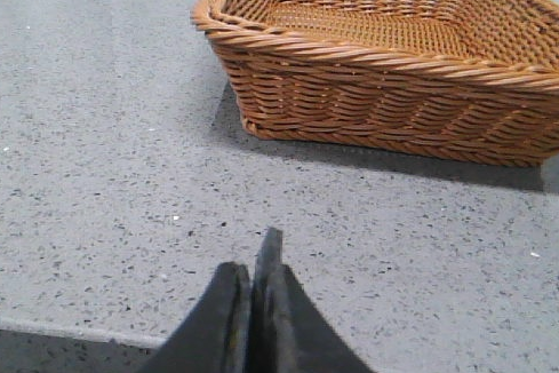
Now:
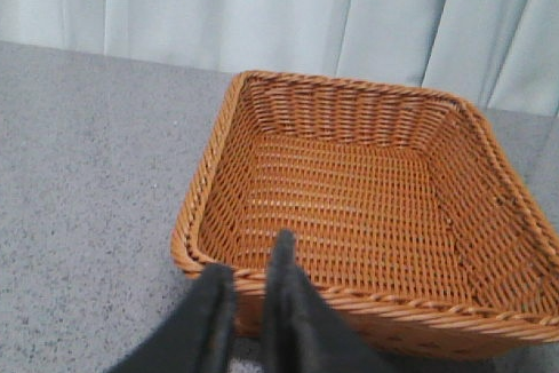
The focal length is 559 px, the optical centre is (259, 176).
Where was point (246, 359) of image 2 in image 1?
[274, 155]
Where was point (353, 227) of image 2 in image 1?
hidden
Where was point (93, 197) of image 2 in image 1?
[99, 42]
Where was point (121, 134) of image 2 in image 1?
[127, 3]
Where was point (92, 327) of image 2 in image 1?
[102, 128]
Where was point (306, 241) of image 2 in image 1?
hidden
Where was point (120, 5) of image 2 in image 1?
out of view
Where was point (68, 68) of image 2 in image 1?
out of view
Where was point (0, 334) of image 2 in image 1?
[1, 127]
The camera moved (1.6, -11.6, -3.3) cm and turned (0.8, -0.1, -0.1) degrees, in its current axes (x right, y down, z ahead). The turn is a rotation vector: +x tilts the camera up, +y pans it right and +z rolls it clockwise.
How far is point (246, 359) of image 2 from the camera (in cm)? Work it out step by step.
Match in image 1: (274, 155)
Lens distortion: small
Without the rotation = (274, 155) rotated by (-0.8, 0.1, 0.1) degrees = (275, 163)
Disparity in y = 163 - 359 = -196 px
Pixels from centre = 163 - 176 = -13 px
Depth = (focal length * move down - pixels from centre * move ahead) / disparity = (559 * (-11.6) - (-13) * (-3.3)) / (-196) = (-6484.4 - 42.9) / (-196) = -6527.3 / (-196) = 33.3 cm
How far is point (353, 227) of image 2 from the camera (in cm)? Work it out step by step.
Match in image 1: hidden, so can't triangulate
Estimated depth: about 45.4 cm
